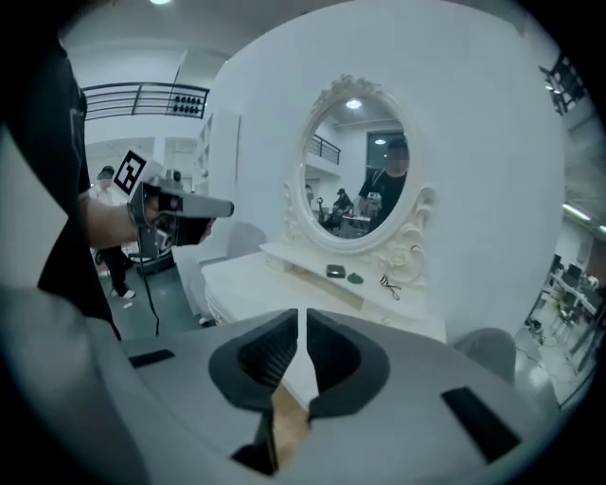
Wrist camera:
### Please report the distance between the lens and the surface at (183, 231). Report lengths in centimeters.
20.0 cm from the camera.

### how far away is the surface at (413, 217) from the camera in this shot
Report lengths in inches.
Roughly 14.2 in from the viewpoint.

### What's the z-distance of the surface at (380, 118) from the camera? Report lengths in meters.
0.369 m or so.

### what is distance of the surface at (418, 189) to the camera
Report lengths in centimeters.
Estimated at 33.4 cm.

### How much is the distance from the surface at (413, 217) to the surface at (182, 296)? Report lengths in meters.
Around 2.115 m.

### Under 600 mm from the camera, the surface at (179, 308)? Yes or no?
No

